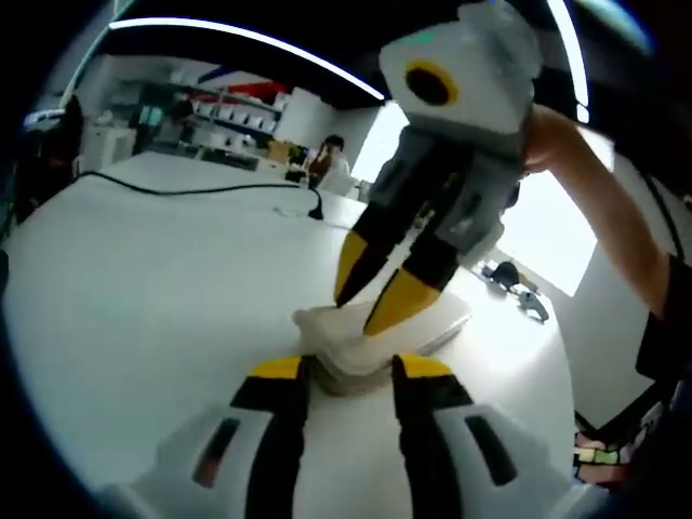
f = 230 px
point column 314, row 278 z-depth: 24 cm
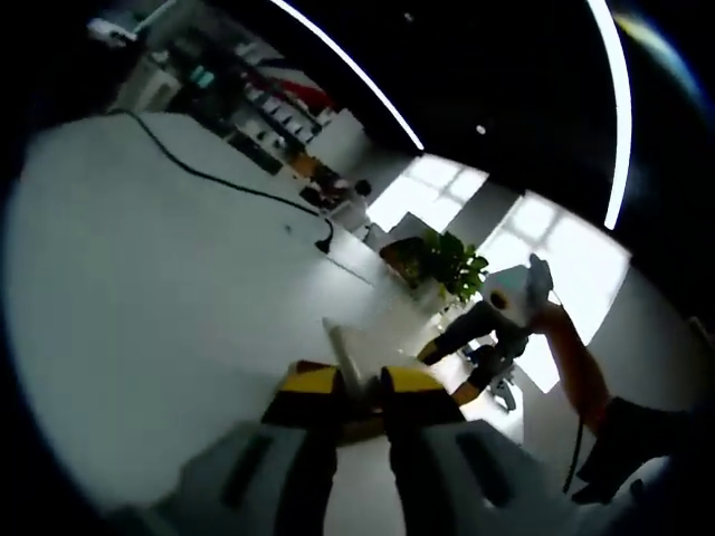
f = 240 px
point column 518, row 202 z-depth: 248 cm
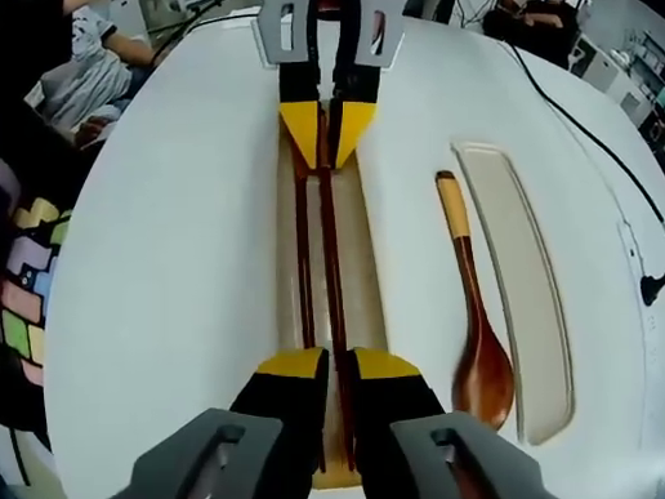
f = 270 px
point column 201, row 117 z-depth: 20 cm
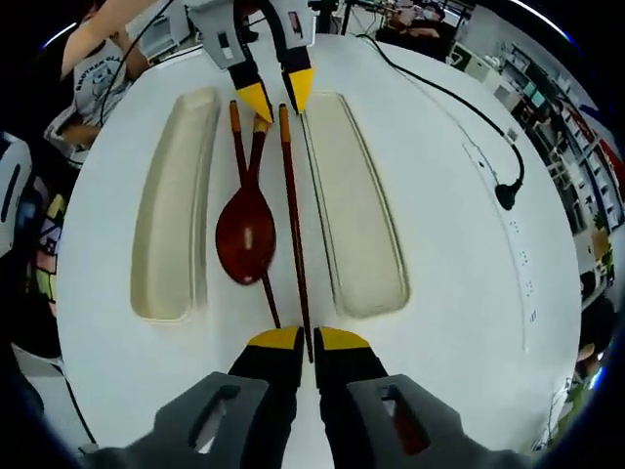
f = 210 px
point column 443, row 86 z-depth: 29 cm
